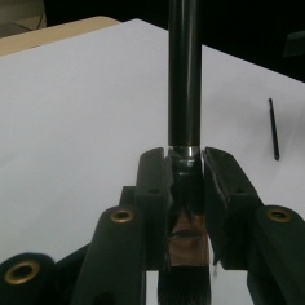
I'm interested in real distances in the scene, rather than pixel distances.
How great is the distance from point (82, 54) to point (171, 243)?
438 mm

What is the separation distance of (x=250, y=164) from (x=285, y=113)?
15.6 cm

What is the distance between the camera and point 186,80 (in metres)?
0.081

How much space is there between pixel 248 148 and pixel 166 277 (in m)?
0.287

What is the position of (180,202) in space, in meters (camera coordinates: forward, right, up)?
(0.089, 0.009, -0.016)

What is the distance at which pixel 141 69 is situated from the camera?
0.462 m

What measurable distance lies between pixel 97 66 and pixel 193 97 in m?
0.393

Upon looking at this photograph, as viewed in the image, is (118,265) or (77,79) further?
(77,79)

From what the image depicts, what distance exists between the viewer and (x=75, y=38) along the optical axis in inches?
20.24

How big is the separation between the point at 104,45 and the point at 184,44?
0.467 meters

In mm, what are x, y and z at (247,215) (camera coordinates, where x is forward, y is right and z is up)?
(72, 25, -16)

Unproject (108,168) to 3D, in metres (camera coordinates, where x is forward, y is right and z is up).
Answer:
(0.284, -0.045, -0.016)

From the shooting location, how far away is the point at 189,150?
8.4 centimetres

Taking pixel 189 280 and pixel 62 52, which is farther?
pixel 62 52

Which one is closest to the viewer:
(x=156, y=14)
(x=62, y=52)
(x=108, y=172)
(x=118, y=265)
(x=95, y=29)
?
(x=118, y=265)

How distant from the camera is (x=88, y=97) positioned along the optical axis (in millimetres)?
375

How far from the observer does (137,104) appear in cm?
38.2

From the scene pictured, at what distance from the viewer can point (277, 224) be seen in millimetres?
64

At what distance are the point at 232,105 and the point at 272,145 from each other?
0.306ft

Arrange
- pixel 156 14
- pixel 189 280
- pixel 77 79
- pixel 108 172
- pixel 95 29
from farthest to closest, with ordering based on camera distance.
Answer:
1. pixel 156 14
2. pixel 95 29
3. pixel 77 79
4. pixel 108 172
5. pixel 189 280

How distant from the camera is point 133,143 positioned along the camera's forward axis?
318 mm

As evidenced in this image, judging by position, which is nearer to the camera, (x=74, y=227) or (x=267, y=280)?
(x=267, y=280)

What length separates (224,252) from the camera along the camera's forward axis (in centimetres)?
7.6
